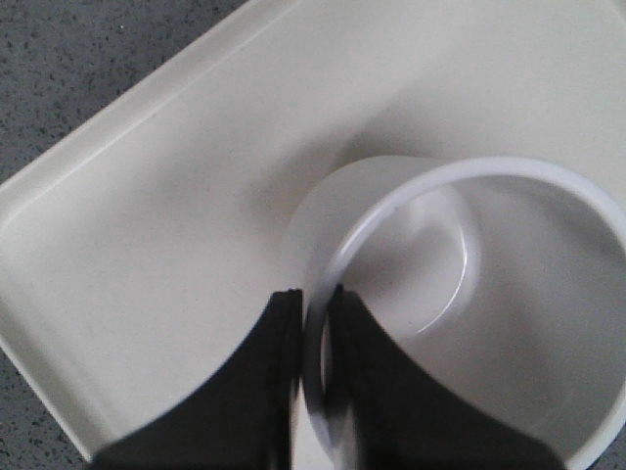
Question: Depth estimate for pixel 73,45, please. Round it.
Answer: 21 centimeters

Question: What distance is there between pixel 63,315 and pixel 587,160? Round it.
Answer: 24 centimeters

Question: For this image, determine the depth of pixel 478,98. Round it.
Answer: 21 centimeters

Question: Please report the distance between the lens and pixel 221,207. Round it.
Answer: 21 centimeters

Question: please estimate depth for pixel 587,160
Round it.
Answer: 21 centimeters

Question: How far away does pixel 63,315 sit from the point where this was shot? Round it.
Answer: 21 centimeters

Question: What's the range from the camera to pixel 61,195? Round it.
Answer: 21 centimeters

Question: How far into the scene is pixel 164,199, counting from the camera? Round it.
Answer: 21 centimeters

